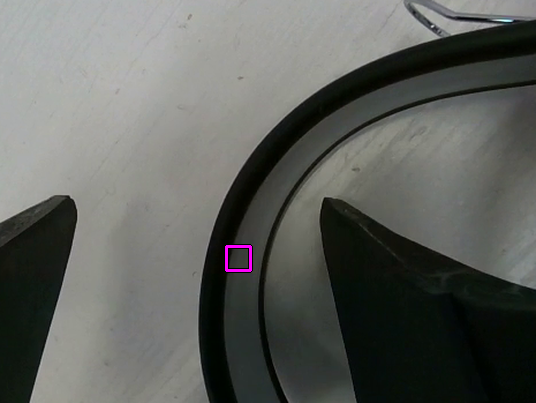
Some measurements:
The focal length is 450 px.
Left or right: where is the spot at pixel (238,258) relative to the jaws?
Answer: right
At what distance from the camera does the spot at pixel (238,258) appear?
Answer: about 15.0 centimetres
